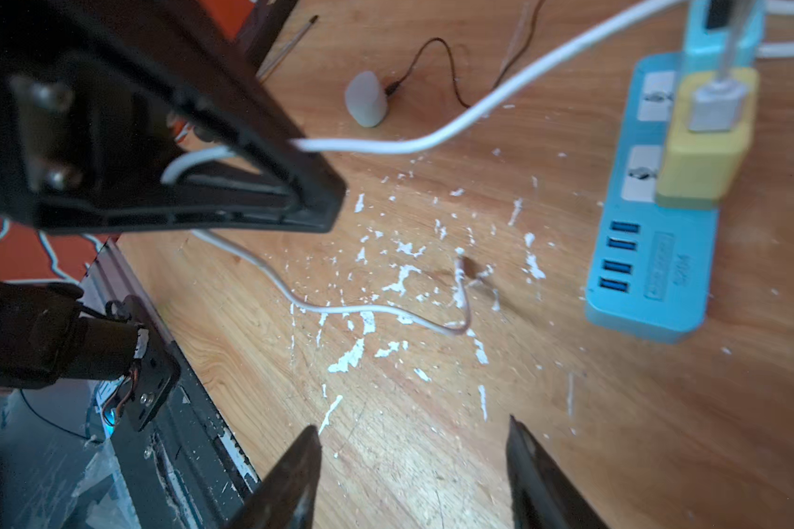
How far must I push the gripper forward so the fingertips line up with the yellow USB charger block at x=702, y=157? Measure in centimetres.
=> 7.1
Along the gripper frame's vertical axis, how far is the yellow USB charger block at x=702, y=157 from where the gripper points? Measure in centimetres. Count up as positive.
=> 6.6
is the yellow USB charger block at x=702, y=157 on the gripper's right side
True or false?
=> True.
